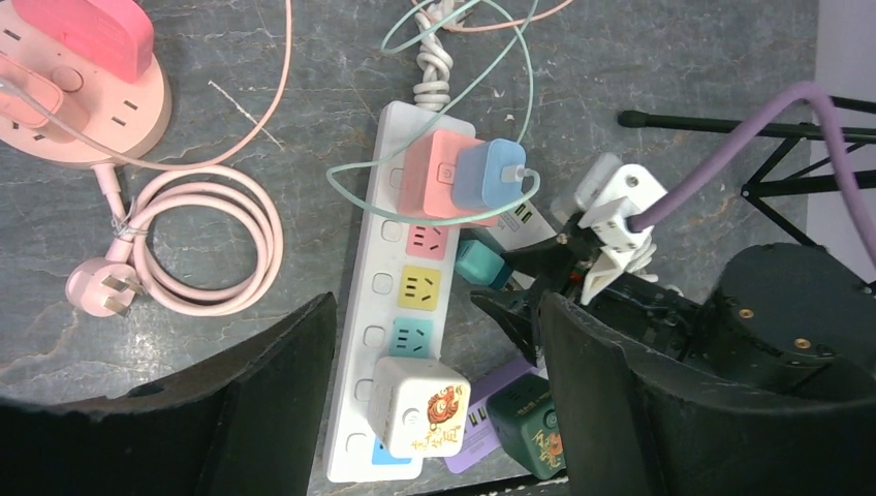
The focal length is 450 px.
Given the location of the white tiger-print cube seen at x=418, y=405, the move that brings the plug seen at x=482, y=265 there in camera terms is 4.9 centimetres left, 9.3 centimetres down and 7.4 centimetres back.
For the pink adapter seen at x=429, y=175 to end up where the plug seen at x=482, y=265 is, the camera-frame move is 4.2 centimetres right, 6.3 centimetres down and 7.5 centimetres forward.
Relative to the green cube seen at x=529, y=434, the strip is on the left in the image.
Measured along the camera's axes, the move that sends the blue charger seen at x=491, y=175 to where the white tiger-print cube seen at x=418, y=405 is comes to 4.5 centimetres left, 15.0 centimetres down and 3.3 centimetres forward.
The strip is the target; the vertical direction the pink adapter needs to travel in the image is down.
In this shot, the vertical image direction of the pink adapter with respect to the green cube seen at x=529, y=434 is up.
